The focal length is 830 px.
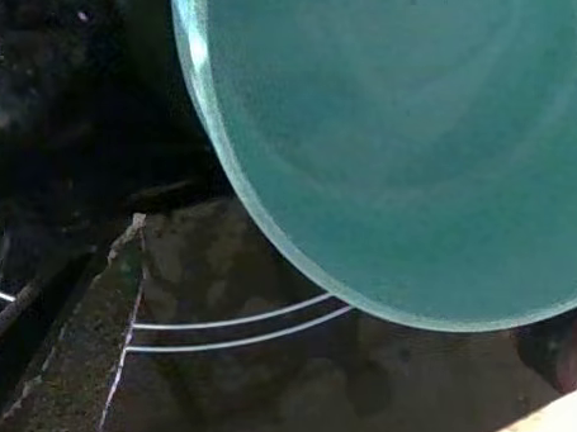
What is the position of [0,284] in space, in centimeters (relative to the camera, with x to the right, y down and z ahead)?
(-6.1, 1.5, 18.3)

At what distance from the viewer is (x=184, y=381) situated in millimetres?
204

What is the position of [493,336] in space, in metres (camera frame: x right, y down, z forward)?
(0.058, 0.034, 0.228)

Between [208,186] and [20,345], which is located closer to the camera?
[20,345]

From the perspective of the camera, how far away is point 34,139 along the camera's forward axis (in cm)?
17.6

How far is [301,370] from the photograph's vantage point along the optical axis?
0.696ft

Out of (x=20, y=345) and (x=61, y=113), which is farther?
(x=61, y=113)

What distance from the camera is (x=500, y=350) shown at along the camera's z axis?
0.230 meters

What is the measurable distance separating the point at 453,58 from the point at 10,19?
9.4 centimetres

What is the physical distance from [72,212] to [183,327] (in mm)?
38

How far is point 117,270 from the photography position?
12.0 centimetres

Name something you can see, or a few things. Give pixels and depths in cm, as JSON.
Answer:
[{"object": "light blue bowl", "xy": [483, 61], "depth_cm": 19.5}]

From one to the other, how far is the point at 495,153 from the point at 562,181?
0.018 m

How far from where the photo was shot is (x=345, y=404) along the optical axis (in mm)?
220

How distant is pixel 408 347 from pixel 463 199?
4.9 centimetres

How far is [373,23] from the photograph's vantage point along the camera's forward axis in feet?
0.609

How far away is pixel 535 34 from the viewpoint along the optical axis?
0.196 meters
